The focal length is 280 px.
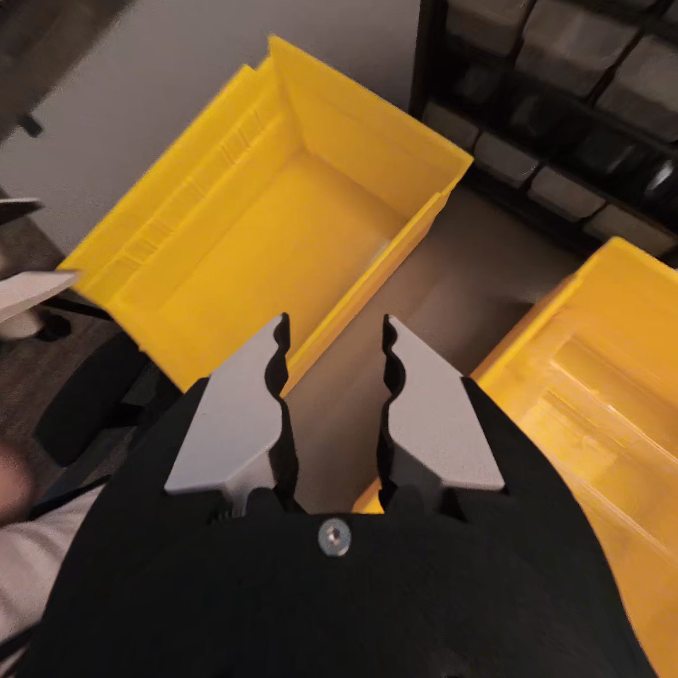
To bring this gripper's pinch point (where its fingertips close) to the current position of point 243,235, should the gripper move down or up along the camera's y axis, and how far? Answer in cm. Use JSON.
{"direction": "up", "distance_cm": 10.8}

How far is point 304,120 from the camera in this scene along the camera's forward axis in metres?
0.300

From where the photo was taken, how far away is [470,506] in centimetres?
5.8

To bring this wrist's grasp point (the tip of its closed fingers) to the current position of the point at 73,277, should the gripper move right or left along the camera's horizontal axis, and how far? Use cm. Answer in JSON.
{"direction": "left", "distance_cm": 18.8}

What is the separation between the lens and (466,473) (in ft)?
0.211

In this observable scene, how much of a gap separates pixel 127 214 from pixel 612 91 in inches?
14.25

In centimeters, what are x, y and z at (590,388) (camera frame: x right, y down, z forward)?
(23.2, 4.5, 26.2)

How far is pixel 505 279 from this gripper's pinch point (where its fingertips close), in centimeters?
22.1

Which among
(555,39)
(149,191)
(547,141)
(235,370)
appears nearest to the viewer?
(235,370)

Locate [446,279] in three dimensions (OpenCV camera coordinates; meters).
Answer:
(0.112, -0.062, 0.295)

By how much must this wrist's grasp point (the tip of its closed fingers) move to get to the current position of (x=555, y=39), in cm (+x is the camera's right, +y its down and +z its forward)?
(13.0, -16.4, 1.5)

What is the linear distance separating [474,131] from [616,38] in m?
0.105

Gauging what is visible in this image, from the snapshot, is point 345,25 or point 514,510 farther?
point 345,25

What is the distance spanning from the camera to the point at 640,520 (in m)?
0.243

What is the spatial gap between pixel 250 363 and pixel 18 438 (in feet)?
5.697

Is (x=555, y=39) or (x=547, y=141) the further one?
(x=547, y=141)

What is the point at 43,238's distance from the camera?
1.283 meters

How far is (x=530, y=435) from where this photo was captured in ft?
0.864

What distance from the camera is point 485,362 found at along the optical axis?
0.242 meters

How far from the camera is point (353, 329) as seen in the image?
301mm

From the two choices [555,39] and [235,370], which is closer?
[235,370]

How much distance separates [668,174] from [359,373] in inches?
10.57

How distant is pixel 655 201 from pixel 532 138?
10.1 cm

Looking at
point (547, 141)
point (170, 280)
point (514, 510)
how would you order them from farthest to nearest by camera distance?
point (170, 280) > point (547, 141) > point (514, 510)

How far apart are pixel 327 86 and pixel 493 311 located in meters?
0.253

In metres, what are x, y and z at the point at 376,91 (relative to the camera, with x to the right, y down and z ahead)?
(0.045, -0.298, 0.342)

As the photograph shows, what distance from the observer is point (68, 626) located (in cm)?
4.4
